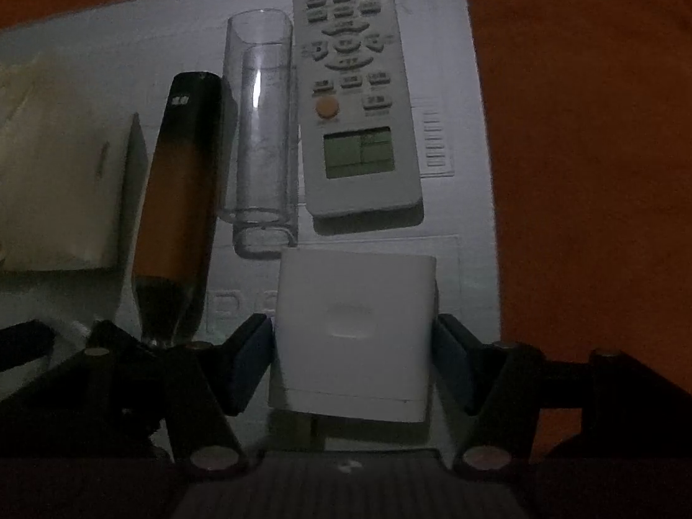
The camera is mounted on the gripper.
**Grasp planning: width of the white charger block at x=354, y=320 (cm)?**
4.7 cm

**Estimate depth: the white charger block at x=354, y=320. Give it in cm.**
13.6 cm

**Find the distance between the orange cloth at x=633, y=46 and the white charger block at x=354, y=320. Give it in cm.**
23.7 cm

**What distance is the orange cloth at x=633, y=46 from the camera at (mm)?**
234 mm

